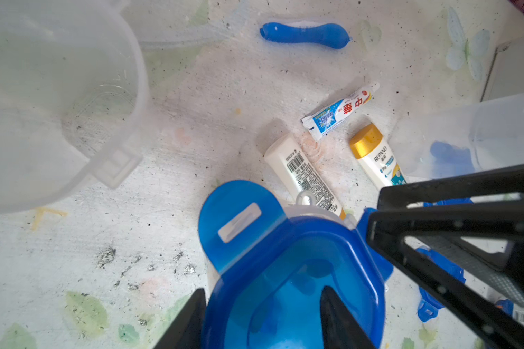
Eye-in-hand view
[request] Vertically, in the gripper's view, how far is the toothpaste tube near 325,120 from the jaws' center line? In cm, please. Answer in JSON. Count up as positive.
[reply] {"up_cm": 2.0}
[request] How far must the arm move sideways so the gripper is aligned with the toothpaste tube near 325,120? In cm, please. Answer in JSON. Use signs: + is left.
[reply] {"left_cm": -6.4}
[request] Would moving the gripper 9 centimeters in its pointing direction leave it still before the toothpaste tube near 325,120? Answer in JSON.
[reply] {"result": true}
